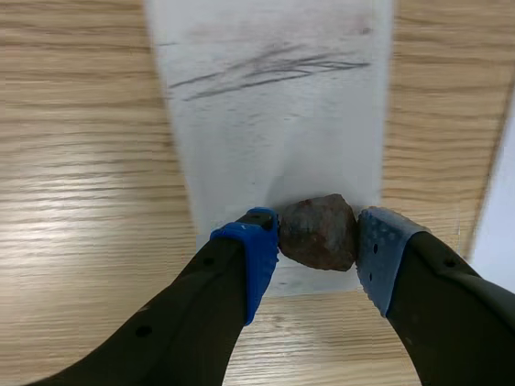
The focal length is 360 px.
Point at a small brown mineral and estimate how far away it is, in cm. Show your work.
Position in the image: (317, 226)
Edges: (279, 232), (356, 232)
Apparent span = 356 − 279 = 77 px
True span ≈ 2.9 cm
Depth = focal length × true span ÷ apparent span = 360 × 2.9 ÷ 77 = 13.6 cm
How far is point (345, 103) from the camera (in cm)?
10.0
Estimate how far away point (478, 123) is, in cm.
11.6
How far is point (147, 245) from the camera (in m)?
0.139
